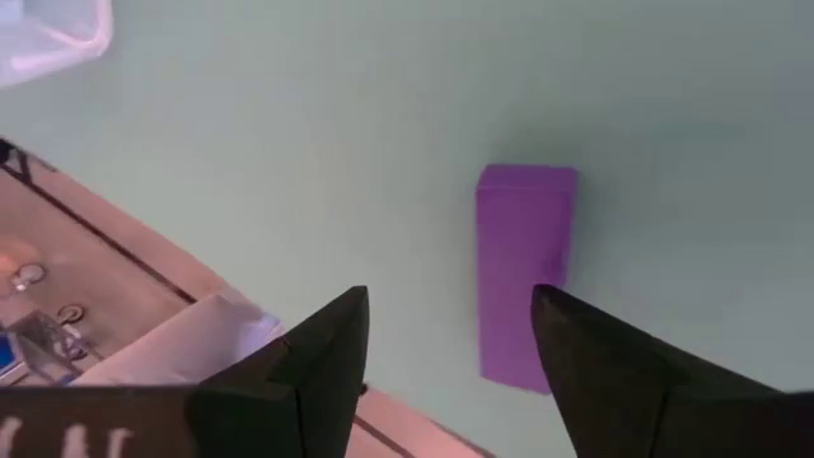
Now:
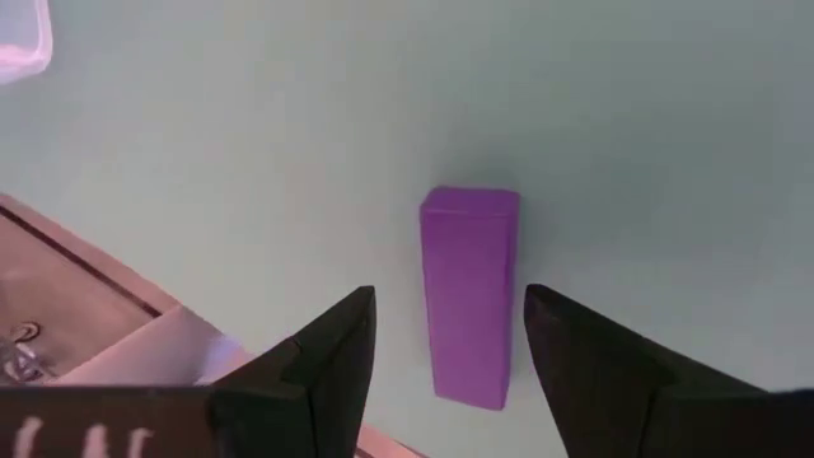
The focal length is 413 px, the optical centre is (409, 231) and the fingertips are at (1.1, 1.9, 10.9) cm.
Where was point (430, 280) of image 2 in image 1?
[481, 259]
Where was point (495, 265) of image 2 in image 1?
[550, 243]
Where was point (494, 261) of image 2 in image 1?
[549, 239]
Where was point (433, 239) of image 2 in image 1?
[485, 218]
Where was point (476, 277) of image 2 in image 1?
[534, 256]
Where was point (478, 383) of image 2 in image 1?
[524, 365]
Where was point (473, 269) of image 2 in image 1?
[531, 247]
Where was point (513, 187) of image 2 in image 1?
[571, 164]
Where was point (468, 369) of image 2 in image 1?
[519, 349]
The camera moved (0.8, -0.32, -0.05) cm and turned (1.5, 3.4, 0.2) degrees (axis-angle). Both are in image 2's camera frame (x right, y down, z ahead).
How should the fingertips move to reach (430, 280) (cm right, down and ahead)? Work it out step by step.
Match in image 1: (481, 259)
Lens distortion: small
Corrected for the turn = (481, 259) rotated by (-1.5, -3.4, -0.2) degrees = (456, 269)
Parallax in x = 456 - 430 = 26 px
Pixels from centre = 456 - 409 = 47 px
Depth = (focal length · move right - pixels from centre · move ahead) / parallax = (413 · 0.8 - 47 · (-0.05)) / 26 = (330.4 - (-2.35)) / 26 = 332.75 / 26 = 12.8 cm
Right of the camera = (x - centre x) · depth / focal length = (430 - 409) · 12.8 / 413 = 0.7 cm
Down from the camera = (y - centre y) · depth / focal length = (280 - 231) · 12.8 / 413 = 1.5 cm
From the fingertips = (right, down, depth) - fingertips = (0.7, 1.5, 12.8) - (1.1, 1.9, 10.9) = (-0.4, -0.4, 1.9) cm
Between the fingers? no
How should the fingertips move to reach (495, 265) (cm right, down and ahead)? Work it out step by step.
Match in image 1: (550, 243)
Lens distortion: small
Corrected for the turn = (550, 243) rotated by (-1.5, -3.4, -0.2) degrees = (523, 253)
Parallax in x = 523 - 495 = 28 px
Pixels from centre = 523 - 409 = 114 px
Depth = (focal length · move right - pixels from centre · move ahead) / parallax = (413 · 0.8 - 114 · (-0.05)) / 28 = (330.4 - (-5.7)) / 28 = 336.1 / 28 = 12.0 cm
Right of the camera = (x - centre x) · depth / focal length = (495 - 409) · 12.0 / 413 = 2.5 cm
Down from the camera = (y - centre y) · depth / focal length = (265 - 231) · 12.0 / 413 = 1.0 cm
From the fingertips = (right, down, depth) - fingertips = (2.5, 1.0, 12.0) - (1.1, 1.9, 10.9) = (1.4, -0.9, 1.1) cm
Between the fingers? maybe
